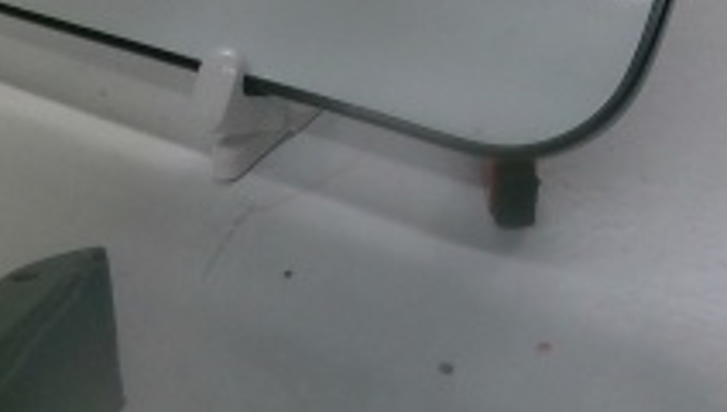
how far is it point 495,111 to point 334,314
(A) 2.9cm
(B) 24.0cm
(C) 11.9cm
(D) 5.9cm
(D) 5.9cm
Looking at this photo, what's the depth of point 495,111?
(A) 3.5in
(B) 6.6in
(B) 6.6in
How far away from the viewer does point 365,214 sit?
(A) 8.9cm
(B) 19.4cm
(B) 19.4cm
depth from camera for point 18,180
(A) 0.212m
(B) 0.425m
(A) 0.212m
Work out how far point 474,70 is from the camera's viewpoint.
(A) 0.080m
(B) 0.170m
(B) 0.170m
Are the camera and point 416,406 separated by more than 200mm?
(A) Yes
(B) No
(B) No
